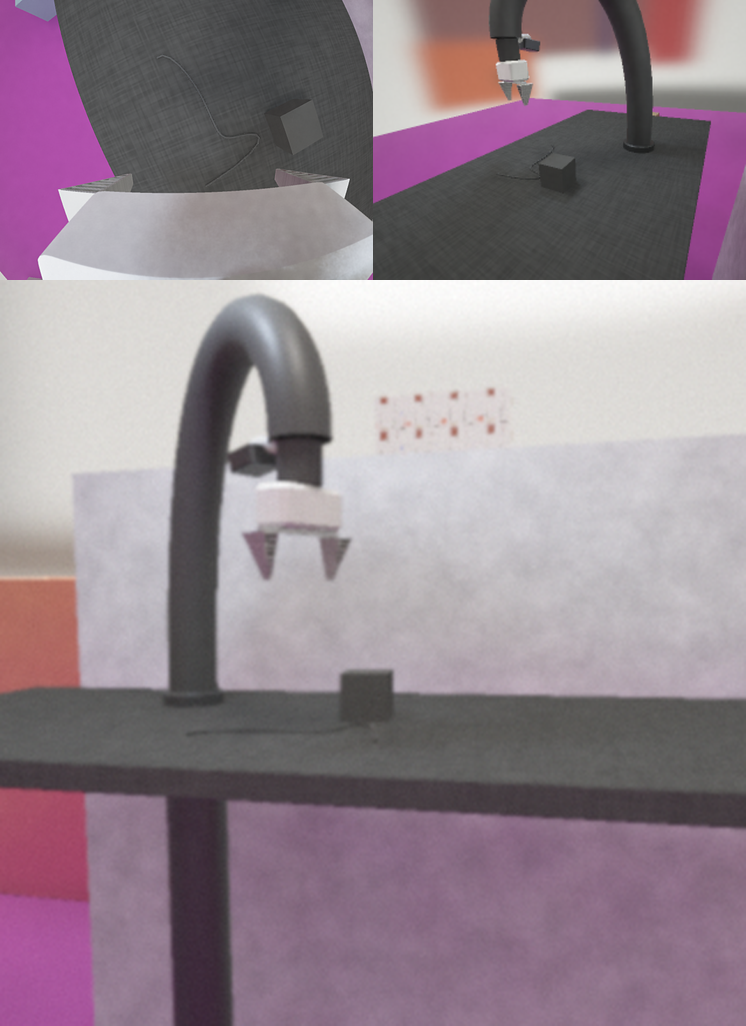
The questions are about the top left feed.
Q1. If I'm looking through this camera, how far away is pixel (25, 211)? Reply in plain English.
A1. Somewhere near 1.311 meters.

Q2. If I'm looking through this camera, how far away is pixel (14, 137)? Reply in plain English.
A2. Somewhere near 1.158 meters.

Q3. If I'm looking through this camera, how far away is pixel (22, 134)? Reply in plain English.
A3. Somewhere near 1.150 meters.

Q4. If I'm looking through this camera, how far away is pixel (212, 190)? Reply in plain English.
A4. Somewhere near 0.314 meters.

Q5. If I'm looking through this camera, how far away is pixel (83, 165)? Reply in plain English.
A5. Somewhere near 1.183 meters.

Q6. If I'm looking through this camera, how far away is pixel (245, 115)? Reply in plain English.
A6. Somewhere near 0.287 meters.

